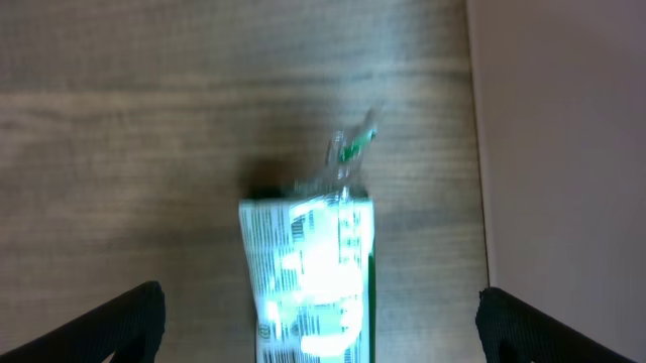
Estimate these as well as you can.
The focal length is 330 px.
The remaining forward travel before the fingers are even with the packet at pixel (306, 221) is 44 mm.
